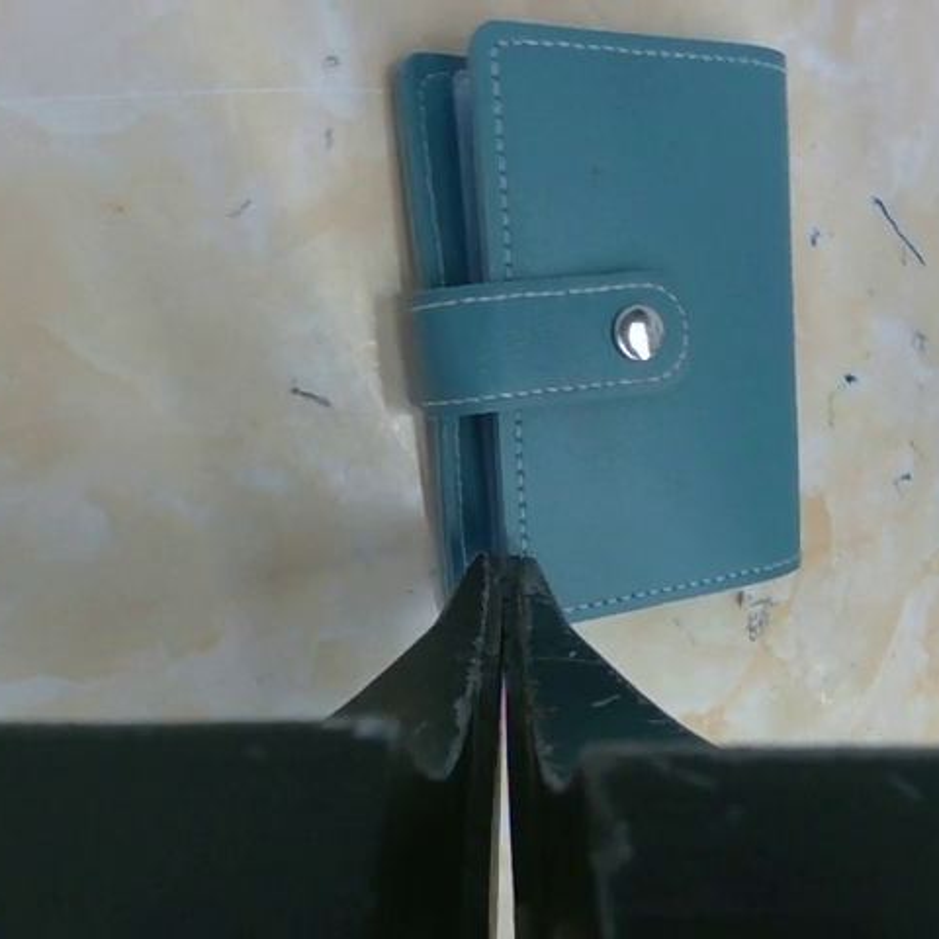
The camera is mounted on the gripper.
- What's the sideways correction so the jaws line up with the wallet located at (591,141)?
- Right 0.015 m.
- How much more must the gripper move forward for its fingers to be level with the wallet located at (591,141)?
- 0.055 m.
